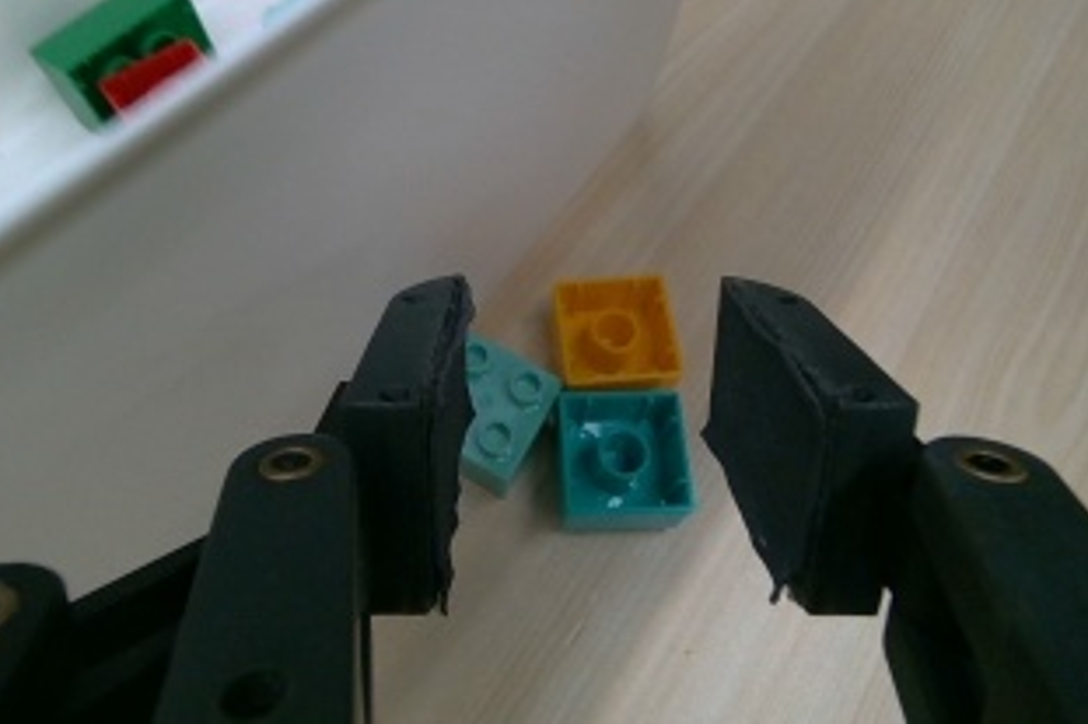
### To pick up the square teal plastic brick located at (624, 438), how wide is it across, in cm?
3.2 centimeters

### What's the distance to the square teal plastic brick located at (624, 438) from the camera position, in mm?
198 millimeters

